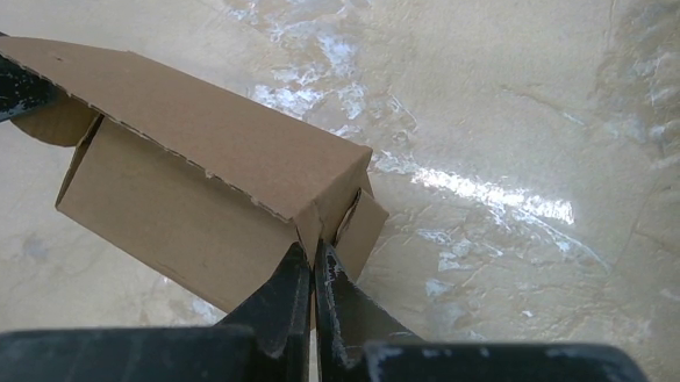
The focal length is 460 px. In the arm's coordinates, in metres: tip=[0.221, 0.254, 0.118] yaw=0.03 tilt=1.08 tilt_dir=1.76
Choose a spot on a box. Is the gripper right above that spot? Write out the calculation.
Box: at (170, 185)
Going straight down, the gripper lands at: (368, 264)
Offset right in the image ≈ -0.054 m
Offset up in the image ≈ 0.025 m
Image right, in the arm's axes = (cos(yaw), sin(yaw)) = (cos(0.03), sin(0.03)) = (1.000, 0.030)
Image up, in the arm's axes = (-sin(yaw), cos(yaw)) = (-0.030, 1.000)
Move = offset right × image right + offset up × image up = -0.054 × (1.000, 0.030) + 0.025 × (-0.030, 1.000) = (-0.055, 0.023) m
Goal = tip + move = (0.221, 0.254) + (-0.055, 0.023) = (0.166, 0.277) m
Length of the move = √((-0.055)² + 0.023²) = 0.060 m
Lined up (within 0.02 m)? 0.060 ≥ 0.02, so no
